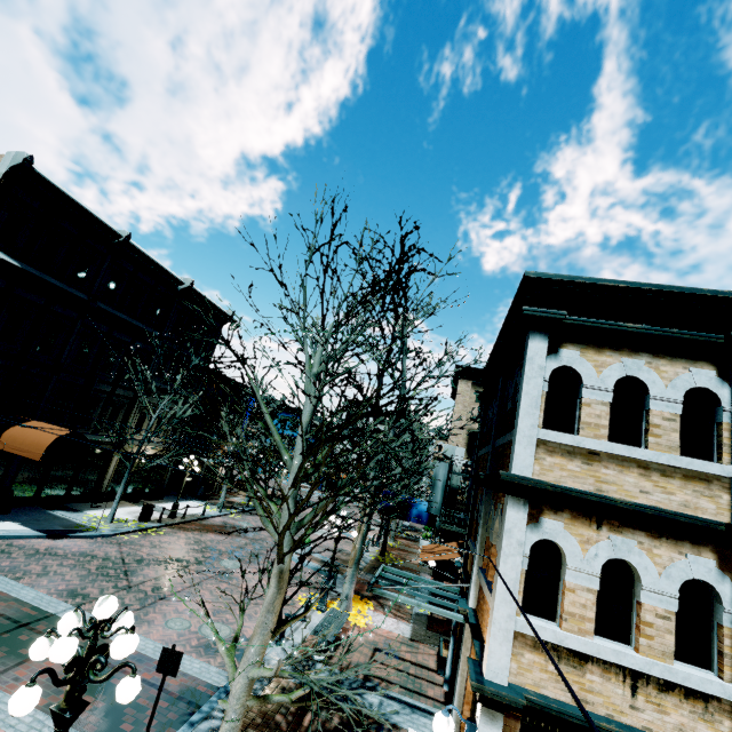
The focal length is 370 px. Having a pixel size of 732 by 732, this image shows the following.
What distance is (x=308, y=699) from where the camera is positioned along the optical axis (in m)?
9.07

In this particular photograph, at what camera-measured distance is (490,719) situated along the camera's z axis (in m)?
5.00

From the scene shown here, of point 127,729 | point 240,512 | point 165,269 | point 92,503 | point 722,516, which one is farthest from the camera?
point 240,512

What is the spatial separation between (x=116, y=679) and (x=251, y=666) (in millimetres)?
5751

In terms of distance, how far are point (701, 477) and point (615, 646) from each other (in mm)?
2741

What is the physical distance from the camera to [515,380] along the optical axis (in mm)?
7863

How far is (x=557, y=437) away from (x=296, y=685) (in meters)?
9.35

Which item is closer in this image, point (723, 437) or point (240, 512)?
point (723, 437)

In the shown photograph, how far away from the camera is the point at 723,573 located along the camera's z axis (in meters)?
5.08

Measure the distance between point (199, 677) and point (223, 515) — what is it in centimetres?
1773

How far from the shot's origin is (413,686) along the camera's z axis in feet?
35.0

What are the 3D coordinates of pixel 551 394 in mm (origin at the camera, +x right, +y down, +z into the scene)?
(3221, 486, 6344)

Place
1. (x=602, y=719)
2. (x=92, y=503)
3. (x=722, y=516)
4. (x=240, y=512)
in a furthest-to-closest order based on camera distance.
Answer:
(x=240, y=512), (x=92, y=503), (x=722, y=516), (x=602, y=719)

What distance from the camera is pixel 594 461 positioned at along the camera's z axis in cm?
578

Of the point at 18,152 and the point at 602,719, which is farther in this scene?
the point at 18,152

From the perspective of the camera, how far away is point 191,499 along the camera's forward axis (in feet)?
91.1

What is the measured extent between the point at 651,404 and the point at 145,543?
20.1m

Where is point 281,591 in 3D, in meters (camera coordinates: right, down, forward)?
(-1.29, 3.47, 5.62)

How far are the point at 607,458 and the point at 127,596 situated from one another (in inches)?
575

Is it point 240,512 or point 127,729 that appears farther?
point 240,512

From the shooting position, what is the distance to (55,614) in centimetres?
1019

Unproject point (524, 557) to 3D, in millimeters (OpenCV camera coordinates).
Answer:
(2413, 2918, 5574)

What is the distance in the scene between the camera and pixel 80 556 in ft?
46.4
